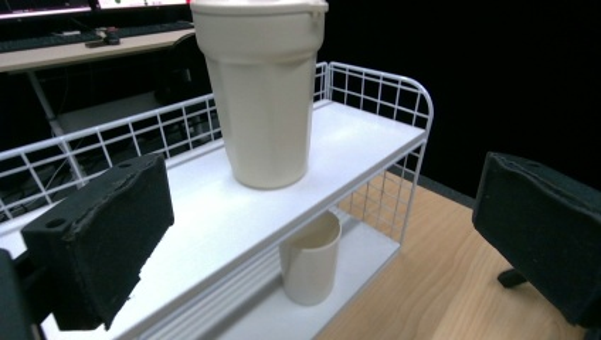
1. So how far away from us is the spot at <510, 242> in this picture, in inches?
about 3.0 inches
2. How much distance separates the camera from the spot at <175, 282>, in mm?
about 179 millimeters
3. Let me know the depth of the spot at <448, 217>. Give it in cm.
about 52.3 centimeters
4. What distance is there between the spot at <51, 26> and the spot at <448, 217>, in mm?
about 1976 millimeters
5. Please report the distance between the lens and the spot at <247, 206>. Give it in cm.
about 23.7 centimeters
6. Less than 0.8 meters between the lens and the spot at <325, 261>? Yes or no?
yes
